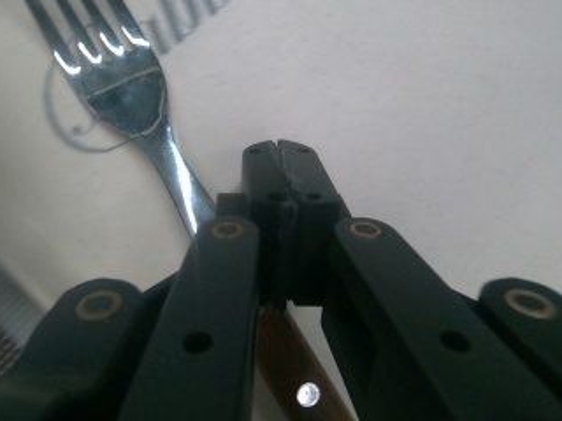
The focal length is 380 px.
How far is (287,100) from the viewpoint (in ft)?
0.37

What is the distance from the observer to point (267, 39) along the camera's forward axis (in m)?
0.11

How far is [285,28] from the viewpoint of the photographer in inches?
4.50

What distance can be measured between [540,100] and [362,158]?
0.07m

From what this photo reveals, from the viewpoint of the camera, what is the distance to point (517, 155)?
13.0cm

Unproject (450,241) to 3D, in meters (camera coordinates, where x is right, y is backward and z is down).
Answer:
(0.052, -0.123, 0.010)

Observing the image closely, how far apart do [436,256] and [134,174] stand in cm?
9.3

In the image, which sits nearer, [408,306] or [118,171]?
[408,306]

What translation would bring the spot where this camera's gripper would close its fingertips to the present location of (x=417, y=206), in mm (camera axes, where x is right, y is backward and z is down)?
(46, -13, 3)

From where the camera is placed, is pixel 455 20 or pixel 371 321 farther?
pixel 455 20

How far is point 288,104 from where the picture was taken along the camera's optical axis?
0.371ft

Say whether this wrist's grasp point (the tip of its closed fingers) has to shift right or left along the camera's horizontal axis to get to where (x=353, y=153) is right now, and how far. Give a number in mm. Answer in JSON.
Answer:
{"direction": "right", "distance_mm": 26}

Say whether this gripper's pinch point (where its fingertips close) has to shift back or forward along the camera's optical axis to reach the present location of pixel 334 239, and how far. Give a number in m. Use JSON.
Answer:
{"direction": "back", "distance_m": 0.026}

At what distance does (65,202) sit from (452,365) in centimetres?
9.5

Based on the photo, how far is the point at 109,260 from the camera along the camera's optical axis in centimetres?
9.9

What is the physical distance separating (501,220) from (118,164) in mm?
119

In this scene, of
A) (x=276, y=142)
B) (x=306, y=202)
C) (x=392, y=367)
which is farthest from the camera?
(x=276, y=142)

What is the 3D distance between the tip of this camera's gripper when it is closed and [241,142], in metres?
0.02

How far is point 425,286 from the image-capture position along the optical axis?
67 mm

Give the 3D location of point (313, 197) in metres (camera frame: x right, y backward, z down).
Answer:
(0.007, -0.086, -0.003)

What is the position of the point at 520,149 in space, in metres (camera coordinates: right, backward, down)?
(0.078, -0.130, -0.020)

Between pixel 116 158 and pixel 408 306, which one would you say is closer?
pixel 408 306

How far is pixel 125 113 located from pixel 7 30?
0.04 metres

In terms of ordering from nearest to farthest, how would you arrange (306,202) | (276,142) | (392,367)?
1. (392,367)
2. (306,202)
3. (276,142)

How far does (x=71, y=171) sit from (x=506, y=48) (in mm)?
142

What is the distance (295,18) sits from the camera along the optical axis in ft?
0.38

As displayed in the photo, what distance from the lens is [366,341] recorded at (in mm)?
70
